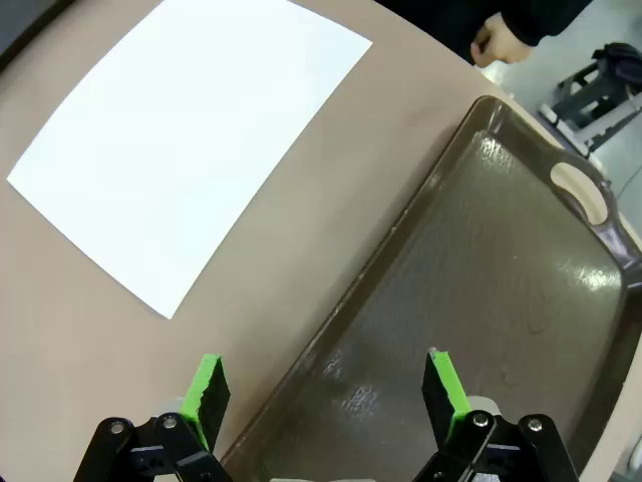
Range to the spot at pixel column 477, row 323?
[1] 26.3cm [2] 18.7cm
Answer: 1
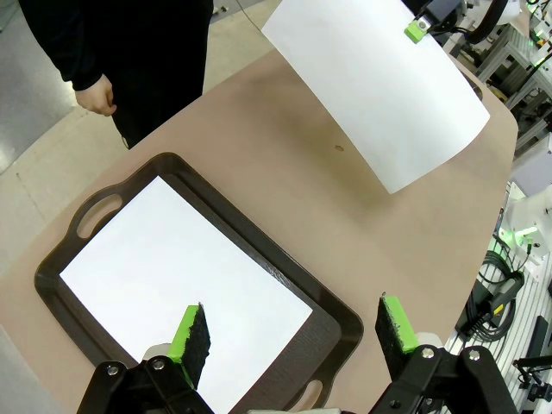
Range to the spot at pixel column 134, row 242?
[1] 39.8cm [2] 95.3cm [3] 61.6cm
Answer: 1
